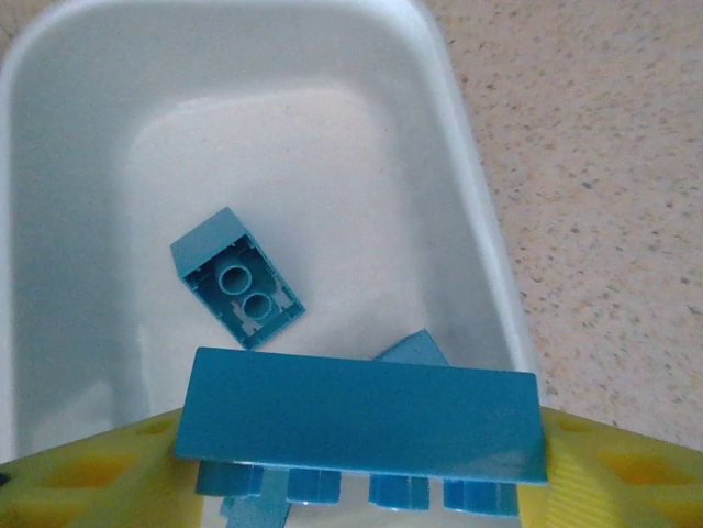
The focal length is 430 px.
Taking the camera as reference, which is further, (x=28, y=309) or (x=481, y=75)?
(x=481, y=75)

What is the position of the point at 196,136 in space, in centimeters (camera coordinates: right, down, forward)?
(-7.7, -6.4, 21.0)

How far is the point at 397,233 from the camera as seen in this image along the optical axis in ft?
0.674

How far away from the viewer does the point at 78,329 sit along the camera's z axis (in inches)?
6.37

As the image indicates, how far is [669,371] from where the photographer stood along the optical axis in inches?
7.98

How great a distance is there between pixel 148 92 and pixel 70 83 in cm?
3.3

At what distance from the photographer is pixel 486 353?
0.506 feet

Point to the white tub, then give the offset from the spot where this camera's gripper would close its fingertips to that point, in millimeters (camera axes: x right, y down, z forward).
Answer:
(66, 143), offset (-120, -86, 83)

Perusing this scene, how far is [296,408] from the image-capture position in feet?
0.242

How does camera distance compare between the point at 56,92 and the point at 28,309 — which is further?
the point at 56,92

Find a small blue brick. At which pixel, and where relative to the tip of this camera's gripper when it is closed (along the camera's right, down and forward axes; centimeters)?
(236,292), offset (-4.9, -2.5, 8.2)

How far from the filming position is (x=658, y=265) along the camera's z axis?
214mm

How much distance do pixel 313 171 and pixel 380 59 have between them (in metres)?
0.059

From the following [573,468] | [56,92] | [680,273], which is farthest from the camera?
[680,273]

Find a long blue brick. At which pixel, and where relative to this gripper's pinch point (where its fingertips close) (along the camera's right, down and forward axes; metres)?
[363,424], offset (0.000, -0.008, -0.020)

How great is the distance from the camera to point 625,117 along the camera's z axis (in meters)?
0.232

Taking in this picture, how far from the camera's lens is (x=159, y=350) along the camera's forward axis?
0.622 feet

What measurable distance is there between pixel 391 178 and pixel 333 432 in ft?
0.508

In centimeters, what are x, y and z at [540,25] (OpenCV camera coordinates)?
(10.7, -13.8, 24.3)
